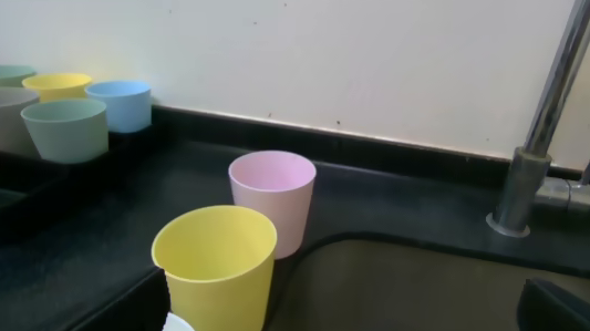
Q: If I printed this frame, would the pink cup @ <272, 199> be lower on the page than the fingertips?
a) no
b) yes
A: a
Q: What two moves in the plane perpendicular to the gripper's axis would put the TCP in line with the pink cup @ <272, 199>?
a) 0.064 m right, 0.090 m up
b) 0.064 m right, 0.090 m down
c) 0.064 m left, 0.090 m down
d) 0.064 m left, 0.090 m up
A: c
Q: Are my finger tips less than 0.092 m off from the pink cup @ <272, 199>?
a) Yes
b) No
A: b
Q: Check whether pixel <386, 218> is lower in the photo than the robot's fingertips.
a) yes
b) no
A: b
